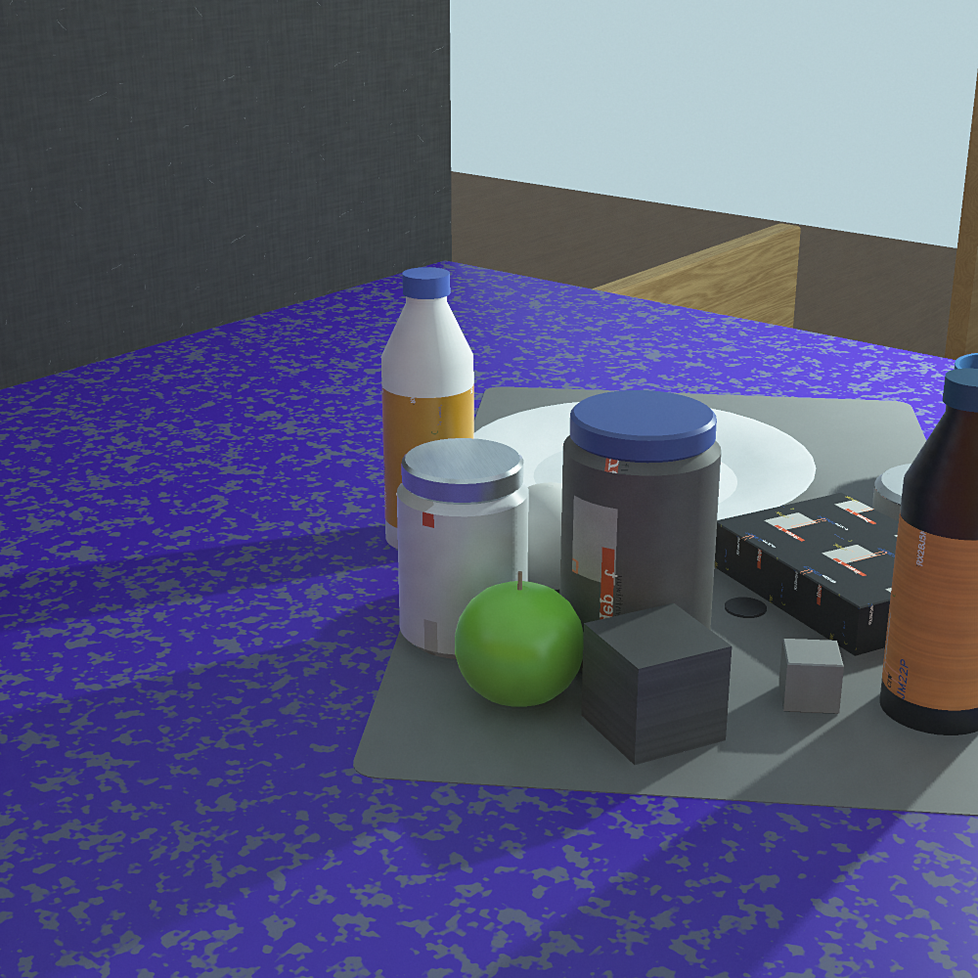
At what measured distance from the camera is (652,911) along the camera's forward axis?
682 millimetres

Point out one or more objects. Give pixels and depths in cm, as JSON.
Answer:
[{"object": "coin", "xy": [745, 607], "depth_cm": 95.2}, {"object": "block", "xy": [655, 683], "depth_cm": 77.9}]

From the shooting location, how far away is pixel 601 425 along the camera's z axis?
822 millimetres

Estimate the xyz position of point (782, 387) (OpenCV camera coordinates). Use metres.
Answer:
(0.253, -0.087, 1.354)

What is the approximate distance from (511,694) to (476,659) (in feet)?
0.09

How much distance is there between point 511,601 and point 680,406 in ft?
0.47

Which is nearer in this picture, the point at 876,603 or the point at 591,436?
the point at 591,436

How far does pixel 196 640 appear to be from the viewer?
0.92 m

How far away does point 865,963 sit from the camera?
65.1 centimetres

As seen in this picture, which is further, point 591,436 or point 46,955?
point 591,436

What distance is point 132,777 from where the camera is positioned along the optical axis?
30.77 inches

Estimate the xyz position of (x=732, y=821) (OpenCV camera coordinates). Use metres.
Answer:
(0.116, 0.158, 0.747)

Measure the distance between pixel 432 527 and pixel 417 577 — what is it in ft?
0.12

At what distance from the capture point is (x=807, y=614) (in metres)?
0.93

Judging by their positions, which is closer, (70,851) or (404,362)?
(70,851)

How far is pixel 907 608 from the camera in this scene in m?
0.81

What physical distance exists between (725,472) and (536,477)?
5.49 inches

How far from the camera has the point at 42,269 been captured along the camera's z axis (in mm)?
1350
